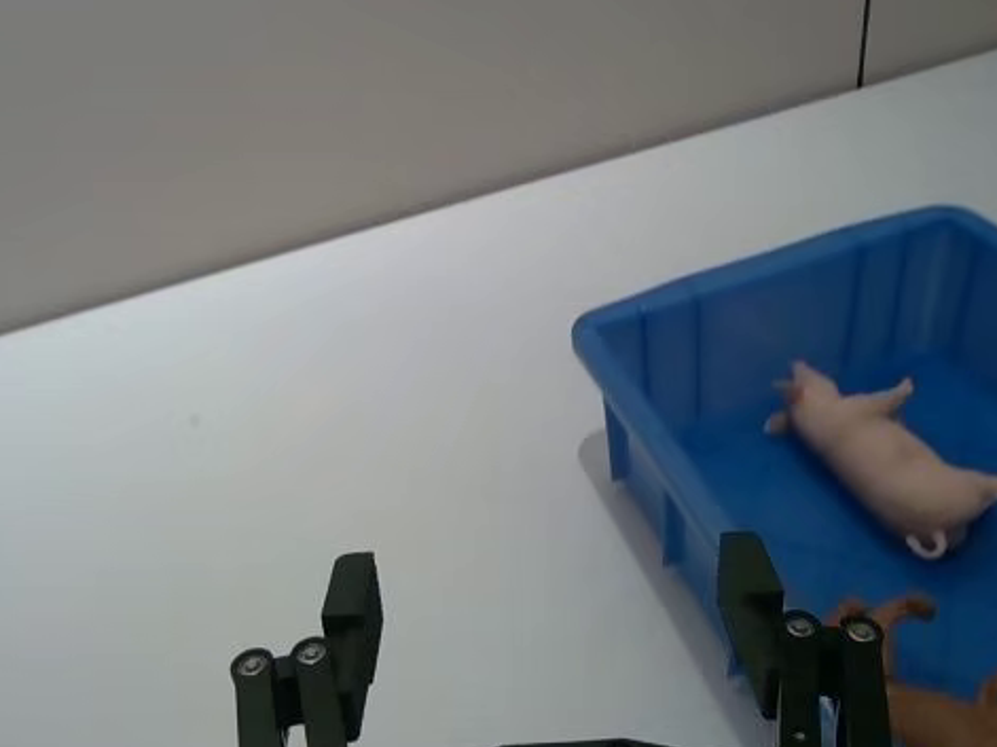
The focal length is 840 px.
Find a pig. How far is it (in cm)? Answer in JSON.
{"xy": [926, 498], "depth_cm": 27.0}
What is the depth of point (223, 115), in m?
0.46
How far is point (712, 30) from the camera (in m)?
0.55
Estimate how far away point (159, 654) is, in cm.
29.0
